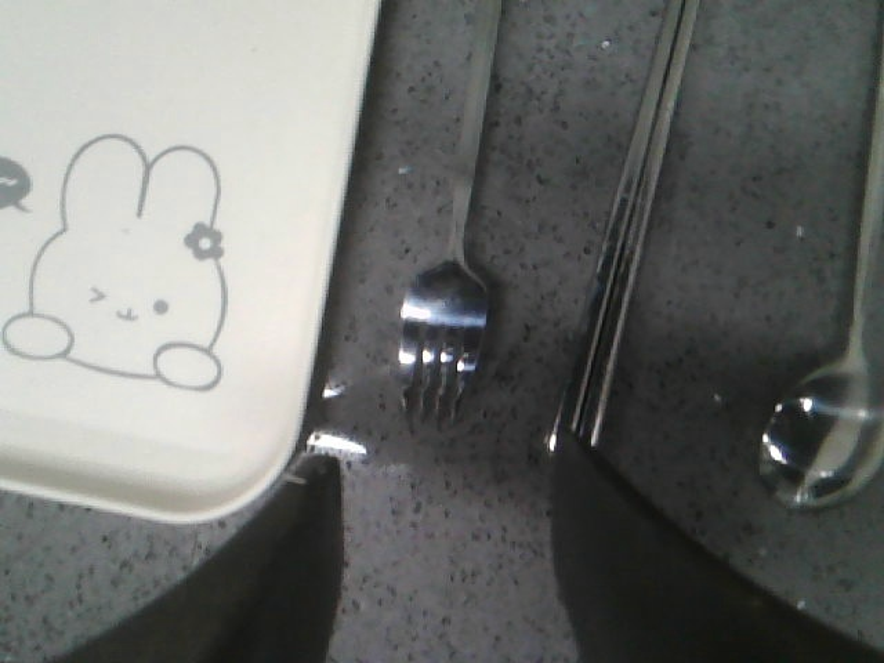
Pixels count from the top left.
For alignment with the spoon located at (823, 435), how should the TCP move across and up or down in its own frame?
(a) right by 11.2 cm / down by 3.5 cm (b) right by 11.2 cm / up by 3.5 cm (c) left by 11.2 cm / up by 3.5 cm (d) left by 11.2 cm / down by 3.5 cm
a
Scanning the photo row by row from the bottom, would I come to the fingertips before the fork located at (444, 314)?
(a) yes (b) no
a
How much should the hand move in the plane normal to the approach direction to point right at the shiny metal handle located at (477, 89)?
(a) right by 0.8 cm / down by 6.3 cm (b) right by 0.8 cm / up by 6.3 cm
b
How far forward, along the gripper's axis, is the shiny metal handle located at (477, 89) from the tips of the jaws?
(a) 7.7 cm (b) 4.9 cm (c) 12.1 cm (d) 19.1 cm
c
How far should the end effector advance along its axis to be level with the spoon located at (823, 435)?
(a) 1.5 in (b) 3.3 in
b
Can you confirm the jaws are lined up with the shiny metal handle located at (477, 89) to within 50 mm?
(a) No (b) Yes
a
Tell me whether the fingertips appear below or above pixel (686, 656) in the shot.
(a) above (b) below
a
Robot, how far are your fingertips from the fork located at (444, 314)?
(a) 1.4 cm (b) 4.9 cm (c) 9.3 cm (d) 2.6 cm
c
